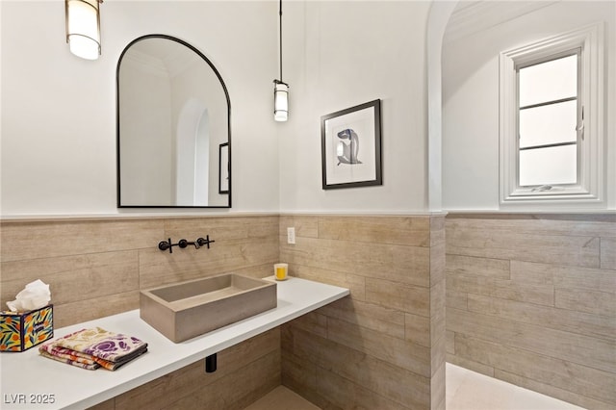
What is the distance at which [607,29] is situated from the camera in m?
1.73

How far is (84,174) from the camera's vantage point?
4.02 ft

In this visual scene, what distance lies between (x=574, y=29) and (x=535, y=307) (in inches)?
74.2

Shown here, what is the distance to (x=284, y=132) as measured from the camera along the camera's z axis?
2055 millimetres

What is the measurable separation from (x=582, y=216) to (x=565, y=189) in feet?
0.72

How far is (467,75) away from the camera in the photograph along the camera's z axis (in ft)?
7.45

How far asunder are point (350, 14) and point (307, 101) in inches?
22.0

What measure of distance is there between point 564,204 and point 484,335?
1.12m

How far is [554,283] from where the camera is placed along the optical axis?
74.2 inches

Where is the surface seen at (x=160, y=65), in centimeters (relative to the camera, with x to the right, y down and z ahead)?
(-79, -74, 148)

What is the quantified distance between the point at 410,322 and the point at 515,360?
1285mm

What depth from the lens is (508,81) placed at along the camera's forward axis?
6.82 ft

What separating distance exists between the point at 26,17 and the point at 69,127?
1.39 ft

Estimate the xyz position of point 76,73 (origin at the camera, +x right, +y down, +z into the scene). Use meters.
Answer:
(-1.00, -0.57, 1.20)

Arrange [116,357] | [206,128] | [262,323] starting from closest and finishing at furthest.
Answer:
[116,357] → [262,323] → [206,128]

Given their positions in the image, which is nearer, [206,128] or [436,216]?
[436,216]

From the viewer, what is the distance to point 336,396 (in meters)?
1.72

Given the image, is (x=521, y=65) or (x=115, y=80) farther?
(x=521, y=65)

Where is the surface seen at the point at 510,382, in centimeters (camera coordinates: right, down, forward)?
(150, 132, 206)

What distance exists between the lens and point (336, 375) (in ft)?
5.64

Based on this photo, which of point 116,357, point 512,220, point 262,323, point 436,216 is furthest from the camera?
point 512,220

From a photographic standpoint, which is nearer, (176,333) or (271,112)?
(176,333)

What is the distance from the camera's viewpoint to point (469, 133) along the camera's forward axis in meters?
2.27
